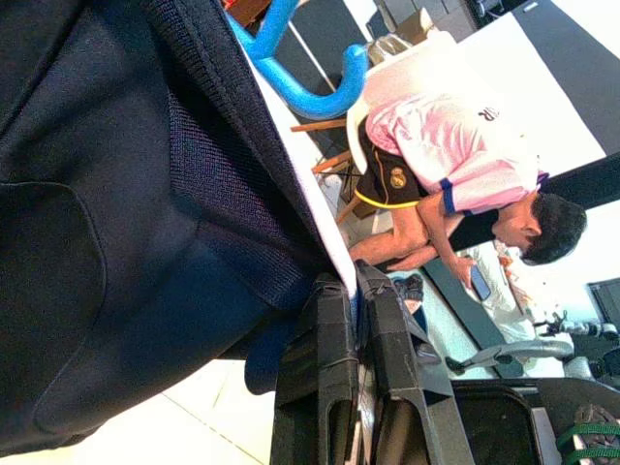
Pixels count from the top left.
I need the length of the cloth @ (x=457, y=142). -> The longest visible dimension of the cloth @ (x=457, y=142) is 43.1 cm.
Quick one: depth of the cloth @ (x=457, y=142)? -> The cloth @ (x=457, y=142) sits 108.4 cm from the camera.
